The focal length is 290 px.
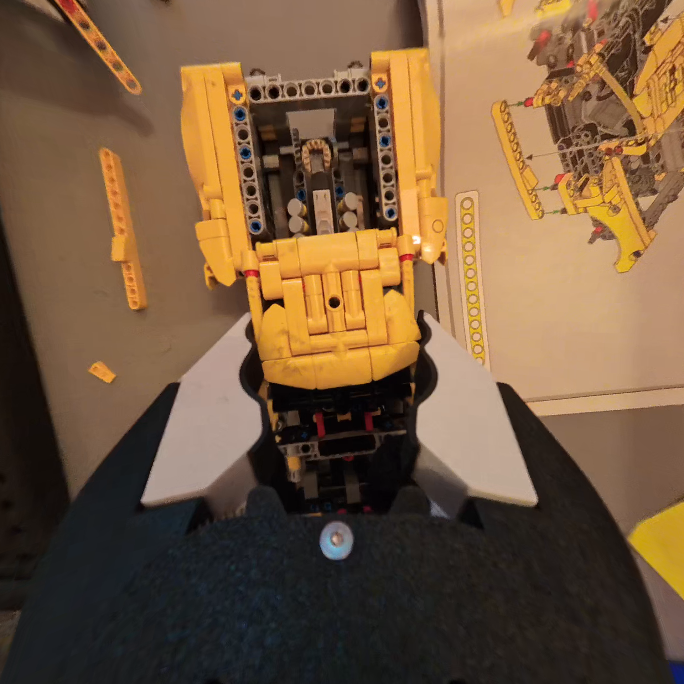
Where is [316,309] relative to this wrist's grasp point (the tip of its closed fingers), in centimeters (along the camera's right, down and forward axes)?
(-1.0, 0.2, -3.6)

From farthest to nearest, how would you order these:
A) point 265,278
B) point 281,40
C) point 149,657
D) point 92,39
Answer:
point 281,40, point 92,39, point 265,278, point 149,657

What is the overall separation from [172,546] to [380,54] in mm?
181

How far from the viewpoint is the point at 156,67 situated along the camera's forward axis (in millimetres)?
182

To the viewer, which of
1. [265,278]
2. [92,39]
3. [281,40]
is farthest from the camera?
[281,40]

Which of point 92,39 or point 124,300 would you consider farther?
point 124,300

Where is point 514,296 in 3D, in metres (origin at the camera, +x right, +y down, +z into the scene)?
(0.107, -0.028, 0.178)

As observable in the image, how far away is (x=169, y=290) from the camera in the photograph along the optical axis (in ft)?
0.657

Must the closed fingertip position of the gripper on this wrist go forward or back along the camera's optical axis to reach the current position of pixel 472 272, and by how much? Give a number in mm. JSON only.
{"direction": "forward", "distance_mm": 26}

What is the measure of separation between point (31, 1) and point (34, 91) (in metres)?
0.089

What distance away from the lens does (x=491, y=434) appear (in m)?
0.073

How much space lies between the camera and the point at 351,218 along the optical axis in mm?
139

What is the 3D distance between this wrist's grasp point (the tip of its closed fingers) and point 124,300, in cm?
16.3

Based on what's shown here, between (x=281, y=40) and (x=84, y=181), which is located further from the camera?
(x=84, y=181)

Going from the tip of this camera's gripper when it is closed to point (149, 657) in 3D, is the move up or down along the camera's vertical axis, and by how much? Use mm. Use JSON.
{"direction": "down", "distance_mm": 57}

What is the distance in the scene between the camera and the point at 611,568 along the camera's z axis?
0.049 metres

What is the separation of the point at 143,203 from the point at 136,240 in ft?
0.082

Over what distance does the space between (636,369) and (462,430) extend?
0.183 meters

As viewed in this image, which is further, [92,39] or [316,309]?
[92,39]

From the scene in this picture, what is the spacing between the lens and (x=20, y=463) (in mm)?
208

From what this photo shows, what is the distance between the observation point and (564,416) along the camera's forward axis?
187 mm

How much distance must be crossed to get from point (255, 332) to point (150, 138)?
0.172 meters

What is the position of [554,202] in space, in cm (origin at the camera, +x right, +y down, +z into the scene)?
(12.4, -8.1, 16.7)

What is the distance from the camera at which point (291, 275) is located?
11.6 cm

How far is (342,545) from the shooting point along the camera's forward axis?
0.052m

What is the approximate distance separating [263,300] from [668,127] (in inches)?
9.03

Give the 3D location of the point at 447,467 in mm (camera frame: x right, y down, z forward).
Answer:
(24, 28, 65)
